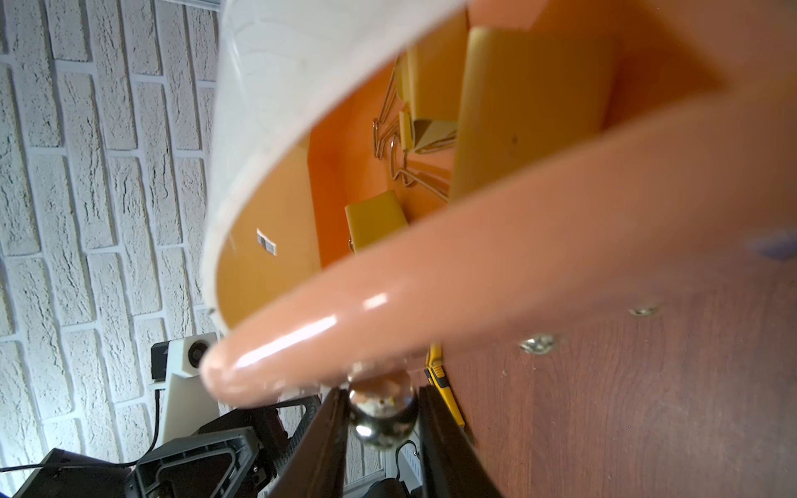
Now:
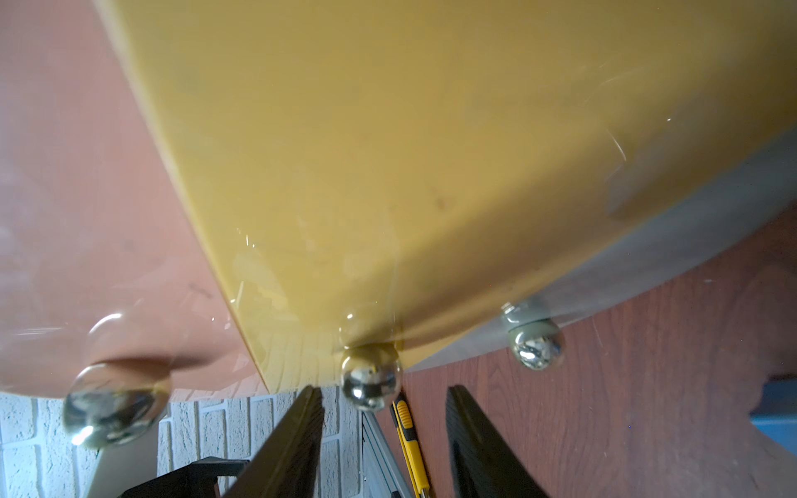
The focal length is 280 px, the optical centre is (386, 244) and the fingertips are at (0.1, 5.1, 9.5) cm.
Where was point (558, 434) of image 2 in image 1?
[610, 366]
